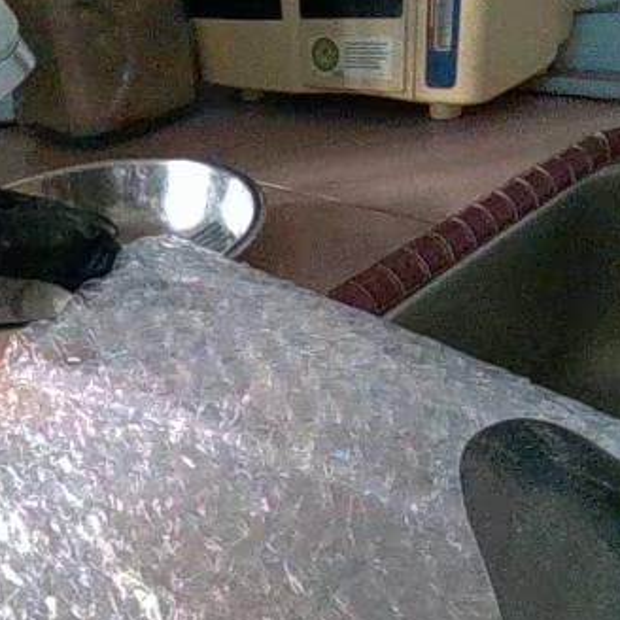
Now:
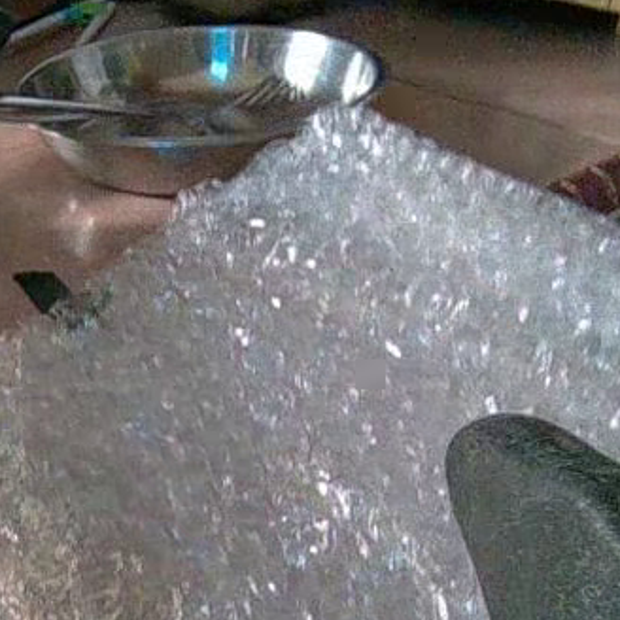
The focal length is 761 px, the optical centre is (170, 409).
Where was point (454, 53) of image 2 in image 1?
[290, 150]
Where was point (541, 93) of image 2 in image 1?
[364, 181]
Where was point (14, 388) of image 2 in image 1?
out of view
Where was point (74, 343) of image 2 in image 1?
out of view
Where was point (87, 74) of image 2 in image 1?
out of view
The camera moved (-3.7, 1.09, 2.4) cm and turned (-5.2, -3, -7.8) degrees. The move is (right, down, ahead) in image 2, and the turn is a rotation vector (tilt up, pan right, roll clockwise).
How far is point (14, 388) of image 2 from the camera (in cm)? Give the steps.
Match in image 1: out of view, so can't triangulate
Depth ≈ 19.6 cm
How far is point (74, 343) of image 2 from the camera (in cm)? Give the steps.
Match in image 1: out of view, so can't triangulate
Depth ≈ 20.4 cm
